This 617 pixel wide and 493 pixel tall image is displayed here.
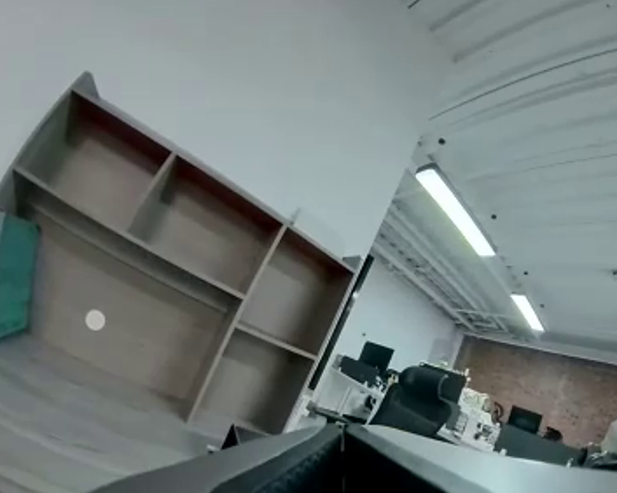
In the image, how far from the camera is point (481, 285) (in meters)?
3.57

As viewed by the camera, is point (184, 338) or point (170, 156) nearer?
point (170, 156)

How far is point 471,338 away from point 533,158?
437.7cm

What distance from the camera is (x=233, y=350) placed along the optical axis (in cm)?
70.4

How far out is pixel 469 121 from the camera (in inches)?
70.12

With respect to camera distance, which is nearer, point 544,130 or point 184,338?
point 184,338

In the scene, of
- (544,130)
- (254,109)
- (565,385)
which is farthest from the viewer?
(565,385)

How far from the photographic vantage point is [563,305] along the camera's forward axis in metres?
2.80

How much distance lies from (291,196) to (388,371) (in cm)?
315.4

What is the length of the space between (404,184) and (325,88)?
1.92m

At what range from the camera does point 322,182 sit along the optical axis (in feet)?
2.93

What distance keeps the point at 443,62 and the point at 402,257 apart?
3.14 meters

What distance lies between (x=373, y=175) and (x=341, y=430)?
3.295ft

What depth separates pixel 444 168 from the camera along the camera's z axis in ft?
7.56

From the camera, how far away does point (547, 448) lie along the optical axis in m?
1.06

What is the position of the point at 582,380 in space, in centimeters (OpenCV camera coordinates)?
(459.8, 203.4, 264.8)

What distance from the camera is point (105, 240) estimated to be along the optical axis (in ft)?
1.94

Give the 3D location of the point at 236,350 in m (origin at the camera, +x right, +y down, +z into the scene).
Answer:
(-0.211, 0.291, 0.709)

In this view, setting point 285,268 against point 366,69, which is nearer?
point 285,268

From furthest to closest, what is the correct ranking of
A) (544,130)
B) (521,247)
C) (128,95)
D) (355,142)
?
(521,247) → (544,130) → (355,142) → (128,95)

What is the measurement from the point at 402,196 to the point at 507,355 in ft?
13.74

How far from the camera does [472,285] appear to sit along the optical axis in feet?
12.17

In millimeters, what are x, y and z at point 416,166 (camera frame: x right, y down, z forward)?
(951, -743, 2263)
